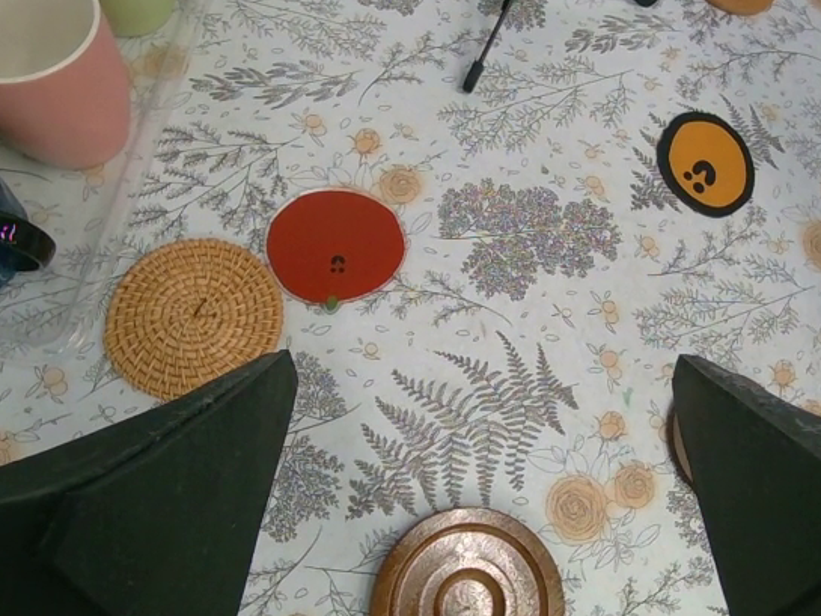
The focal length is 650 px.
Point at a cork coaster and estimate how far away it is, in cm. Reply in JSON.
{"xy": [198, 303], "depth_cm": 38.2}
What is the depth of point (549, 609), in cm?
36.5
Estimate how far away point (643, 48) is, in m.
0.531
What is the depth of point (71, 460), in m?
0.083
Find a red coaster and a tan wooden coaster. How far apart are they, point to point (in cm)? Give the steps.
Red coaster: pixel (335, 238), depth ≈ 41.6 cm
Tan wooden coaster: pixel (467, 585), depth ≈ 36.4 cm
Offset in the image plane ≈ 21.7 cm
Depth offset = 41.6 - 36.4 = 5.2 cm
Straight-line distance = √(offset in the image plane² + depth offset²) = √(21.7² + 5.2²) = 22.3 cm
